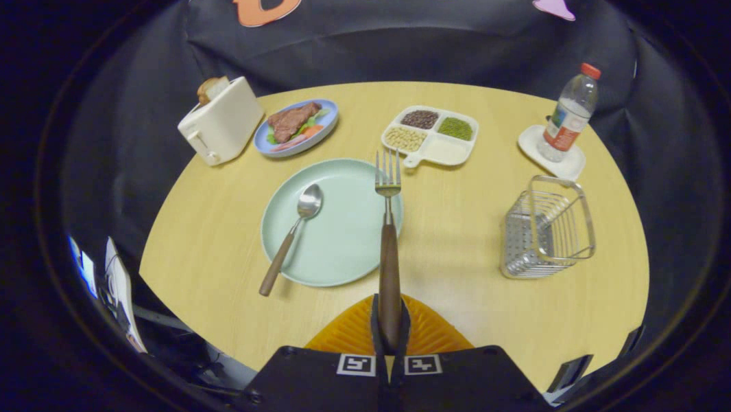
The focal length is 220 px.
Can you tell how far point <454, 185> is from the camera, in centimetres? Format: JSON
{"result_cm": 31.2}
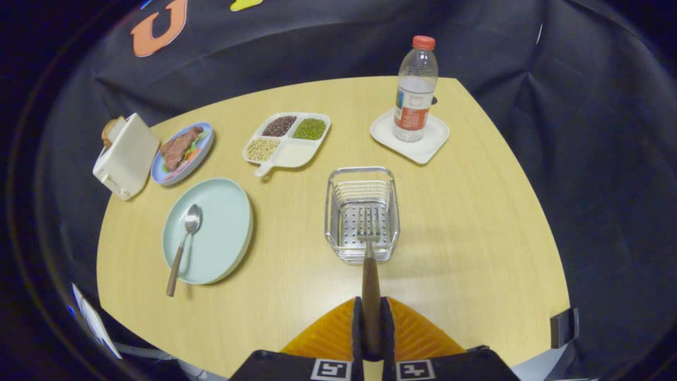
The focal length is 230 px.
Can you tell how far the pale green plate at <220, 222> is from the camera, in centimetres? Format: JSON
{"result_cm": 35.5}
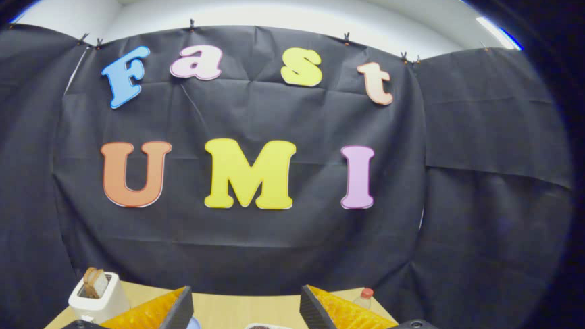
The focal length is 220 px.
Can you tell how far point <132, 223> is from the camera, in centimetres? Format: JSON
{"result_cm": 66.1}
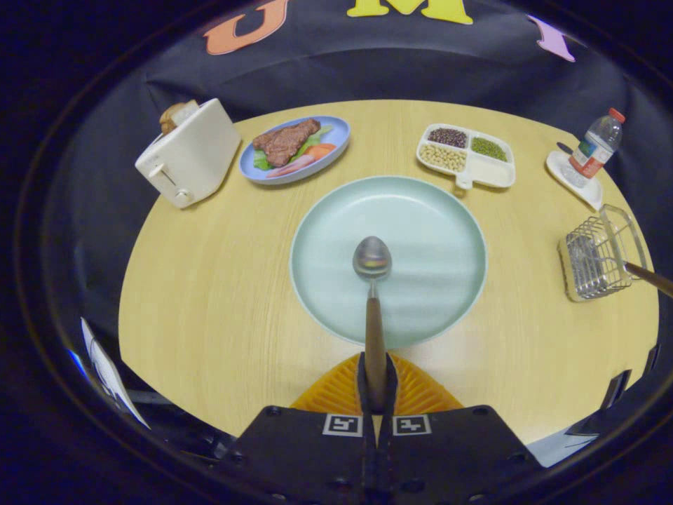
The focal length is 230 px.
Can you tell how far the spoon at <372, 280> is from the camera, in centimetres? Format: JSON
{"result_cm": 21.9}
